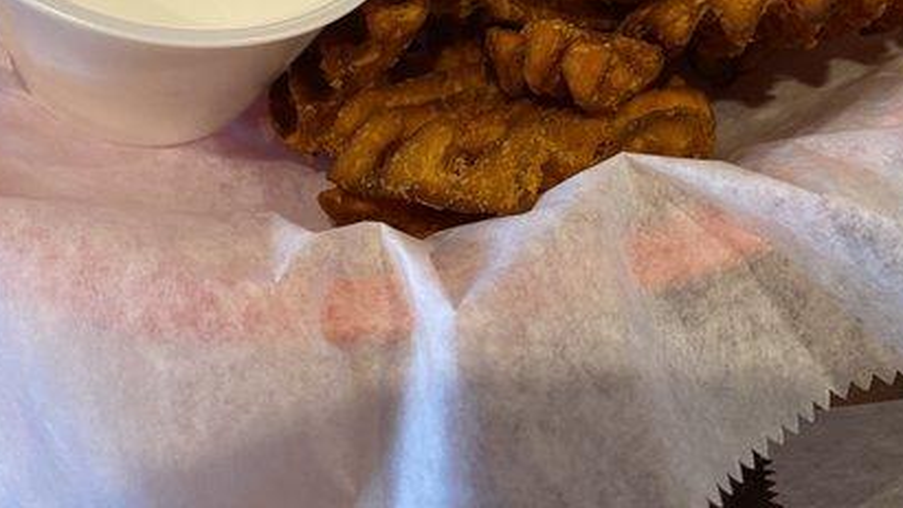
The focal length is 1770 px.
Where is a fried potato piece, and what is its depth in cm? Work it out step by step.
Location: (506, 148)
Edge pixels: (330, 170), (712, 122)
Span in pixels = sqrt((712 - 330)^2 + (170 - 122)^2) = 385 px
Physical span: about 5.5 cm
Distance from the camera = focal length * physical span / span in pixels = 1770 * 5.5 / 385 = 25.3 cm
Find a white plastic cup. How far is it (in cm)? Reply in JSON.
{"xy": [67, 31], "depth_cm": 23.8}
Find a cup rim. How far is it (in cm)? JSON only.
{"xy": [62, 7], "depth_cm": 23.5}
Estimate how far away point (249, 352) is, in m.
0.222
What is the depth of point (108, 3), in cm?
24.2
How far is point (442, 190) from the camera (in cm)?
24.4
